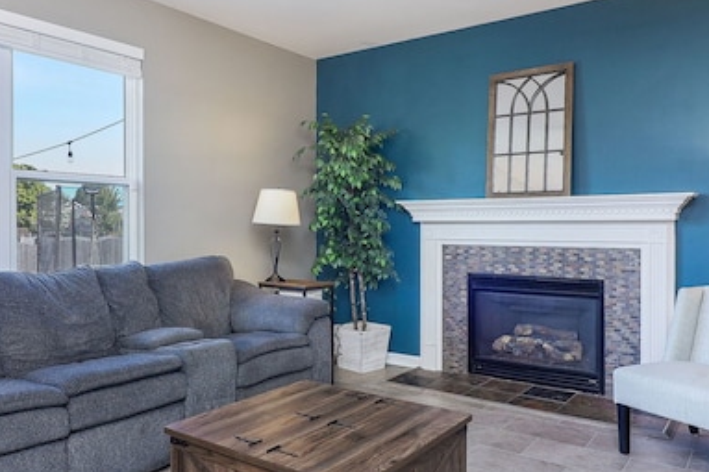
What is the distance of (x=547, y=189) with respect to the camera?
4394 millimetres

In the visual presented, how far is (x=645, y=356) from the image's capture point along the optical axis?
4062 millimetres

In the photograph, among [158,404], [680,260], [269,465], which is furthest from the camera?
[680,260]

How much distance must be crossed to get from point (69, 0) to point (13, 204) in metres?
1.30

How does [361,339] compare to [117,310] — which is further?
[361,339]

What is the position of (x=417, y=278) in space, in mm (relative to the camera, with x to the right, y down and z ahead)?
(516, 363, 5049)

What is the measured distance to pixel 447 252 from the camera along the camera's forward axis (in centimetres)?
485

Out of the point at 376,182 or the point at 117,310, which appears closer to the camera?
the point at 117,310

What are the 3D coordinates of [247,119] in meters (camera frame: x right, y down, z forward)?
(-0.90, -0.96, 4.83)

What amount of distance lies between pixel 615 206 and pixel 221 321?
2.74 m

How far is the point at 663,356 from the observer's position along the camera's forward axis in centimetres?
382

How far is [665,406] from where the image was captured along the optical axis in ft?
9.68

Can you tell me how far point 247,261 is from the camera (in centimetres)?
484

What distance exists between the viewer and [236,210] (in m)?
4.73

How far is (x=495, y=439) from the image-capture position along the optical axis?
3.38 meters

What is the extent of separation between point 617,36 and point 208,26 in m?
2.91

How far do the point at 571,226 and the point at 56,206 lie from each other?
348 cm

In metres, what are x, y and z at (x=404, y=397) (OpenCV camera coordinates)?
(0.34, 1.13, 4.15)

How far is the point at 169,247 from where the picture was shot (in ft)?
13.6

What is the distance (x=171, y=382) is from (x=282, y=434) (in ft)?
3.35

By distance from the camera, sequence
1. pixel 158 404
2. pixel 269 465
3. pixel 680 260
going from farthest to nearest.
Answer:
pixel 680 260, pixel 158 404, pixel 269 465

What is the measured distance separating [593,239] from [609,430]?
1306 mm

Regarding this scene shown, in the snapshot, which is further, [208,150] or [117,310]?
[208,150]
